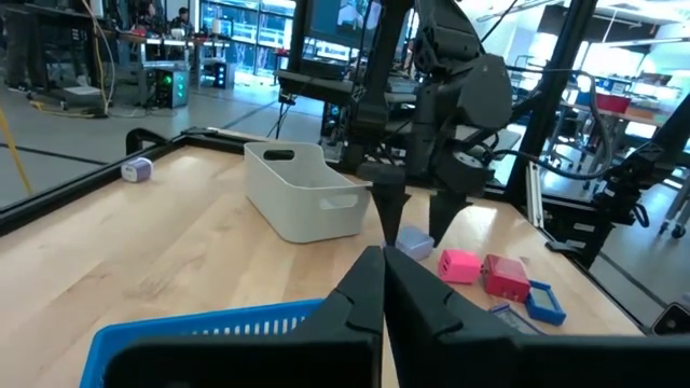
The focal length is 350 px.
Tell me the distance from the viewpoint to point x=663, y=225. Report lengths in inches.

136 in

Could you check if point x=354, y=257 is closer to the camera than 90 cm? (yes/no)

yes

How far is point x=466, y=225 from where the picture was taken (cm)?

62 cm

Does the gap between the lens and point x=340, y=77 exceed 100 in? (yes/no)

no

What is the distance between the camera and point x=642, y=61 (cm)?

389 cm

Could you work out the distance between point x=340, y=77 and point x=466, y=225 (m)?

0.76 m

